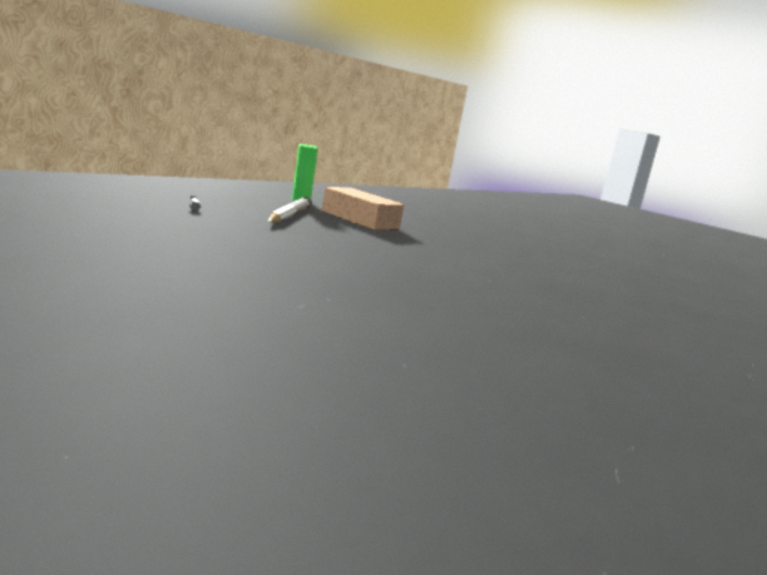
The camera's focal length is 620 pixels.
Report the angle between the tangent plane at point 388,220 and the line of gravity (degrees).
1°.

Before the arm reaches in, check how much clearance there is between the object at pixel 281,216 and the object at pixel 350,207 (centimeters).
1.1 cm.

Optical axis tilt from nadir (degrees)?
74°.

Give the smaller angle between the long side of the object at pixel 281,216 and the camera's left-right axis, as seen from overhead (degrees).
83°.

